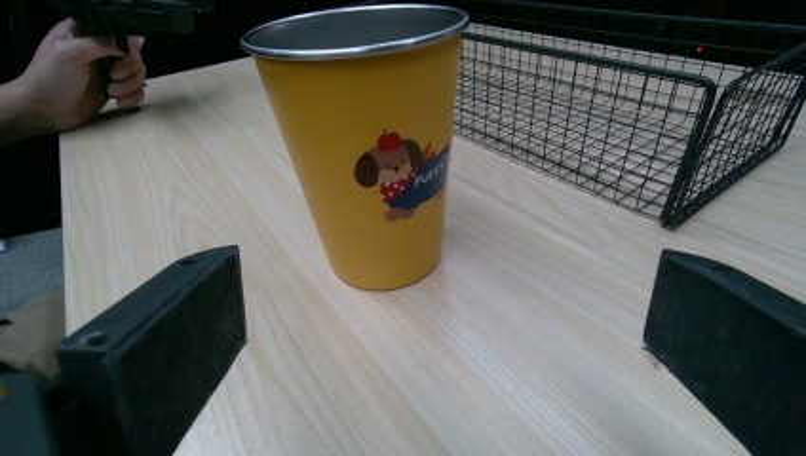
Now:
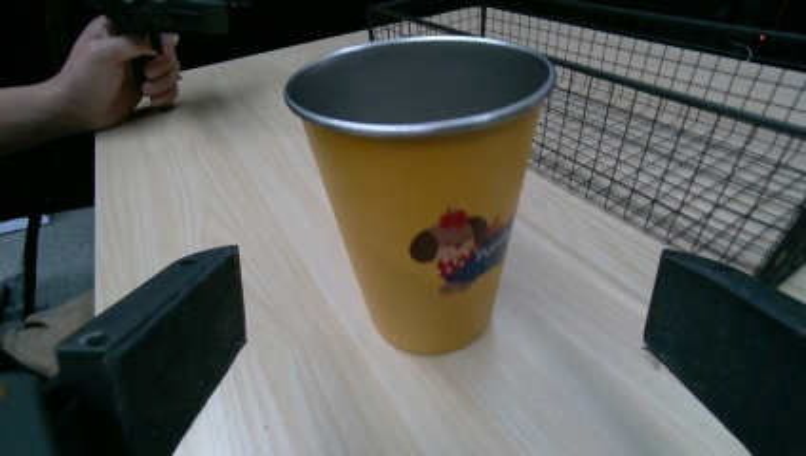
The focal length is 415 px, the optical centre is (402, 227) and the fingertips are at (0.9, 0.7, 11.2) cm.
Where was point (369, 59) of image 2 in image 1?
[319, 24]
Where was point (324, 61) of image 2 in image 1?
[278, 23]
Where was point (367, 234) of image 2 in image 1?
[317, 163]
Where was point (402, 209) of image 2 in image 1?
[344, 133]
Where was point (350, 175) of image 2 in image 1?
[298, 105]
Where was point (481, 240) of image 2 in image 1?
[417, 165]
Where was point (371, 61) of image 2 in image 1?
[320, 25]
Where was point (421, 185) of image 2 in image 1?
[358, 106]
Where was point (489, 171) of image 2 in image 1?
[417, 95]
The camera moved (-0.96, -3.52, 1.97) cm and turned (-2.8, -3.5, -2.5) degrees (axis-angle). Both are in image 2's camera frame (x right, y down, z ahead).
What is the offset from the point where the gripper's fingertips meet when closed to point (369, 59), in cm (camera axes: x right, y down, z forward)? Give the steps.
Match in image 1: (319, 24)
Lens distortion: small
Corrected for the turn = (319, 24) rotated by (2.8, 3.5, 2.5) degrees = (353, -3)
Parallax in y = -3 - 59 = -62 px
Pixels from centre = -3 - 227 = -230 px
Depth = (focal length * move down - pixels from centre * move ahead) / parallax = (415 * (-3.52) - (-230) * 1.97) / (-62) = (-1460.8 - (-453.1)) / (-62) = -1007.7 / (-62) = 16.3 cm
Right of the camera = (x - centre x) * depth / focal length = (369 - 402) * 16.3 / 415 = -1.3 cm
Down from the camera = (y - centre y) * depth / focal length = (59 - 227) * 16.3 / 415 = -6.6 cm
From the fingertips = (right, down, depth) - fingertips = (-1.3, -6.6, 16.3) - (0.9, 0.7, 11.2) = (-2.2, -7.3, 5.1) cm
Between the fingers? no
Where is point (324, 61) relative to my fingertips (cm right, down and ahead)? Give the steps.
Match in image 1: (278, 23)
Lens distortion: small
Corrected for the turn = (278, 23) rotated by (2.8, 3.5, 2.5) degrees = (312, -4)
Parallax in y = -4 - 61 = -65 px
Pixels from centre = -4 - 227 = -231 px
Depth = (focal length * move down - pixels from centre * move ahead) / parallax = (415 * (-3.52) - (-231) * 1.97) / (-65) = (-1460.8 - (-455.07)) / (-65) = -1005.73 / (-65) = 15.5 cm
Right of the camera = (x - centre x) * depth / focal length = (324 - 402) * 15.5 / 415 = -2.9 cm
Down from the camera = (y - centre y) * depth / focal length = (61 - 227) * 15.5 / 415 = -6.2 cm
From the fingertips = (right, down, depth) - fingertips = (-2.9, -6.2, 15.5) - (0.9, 0.7, 11.2) = (-3.8, -6.9, 4.3) cm
Between the fingers? no
